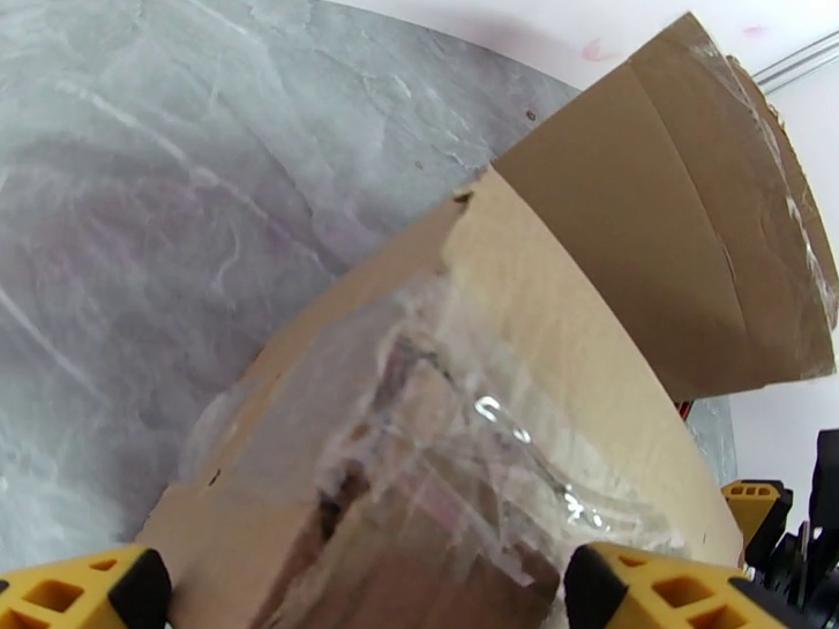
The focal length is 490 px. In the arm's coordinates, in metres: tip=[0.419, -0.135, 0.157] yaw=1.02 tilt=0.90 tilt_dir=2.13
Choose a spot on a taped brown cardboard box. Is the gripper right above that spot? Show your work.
Taped brown cardboard box: pixel (682, 233)
Going straight down, the gripper lands at: (383, 576)
Error right in the image ≈ 0.235 m
Error up in the image ≈ 0.160 m
Image right, in the arm's axes = (cos(yaw), sin(yaw)) = (cos(1.02), sin(1.02)) = (0.523, 0.852)
Image up, in the arm's axes = (-sin(yaw), cos(yaw)) = (-0.852, 0.523)
Move = error right × image right + error up × image up = 0.235 × (0.523, 0.852) + 0.160 × (-0.852, 0.523) = (-0.013, 0.284) m
Goal = tip + move = (0.419, -0.135) + (-0.013, 0.284) = (0.406, 0.149) m
Distance to move = √((-0.013)² + 0.284²) = 0.284 m
Lined up (within 0.02 m)? 0.284 ≥ 0.02, so no
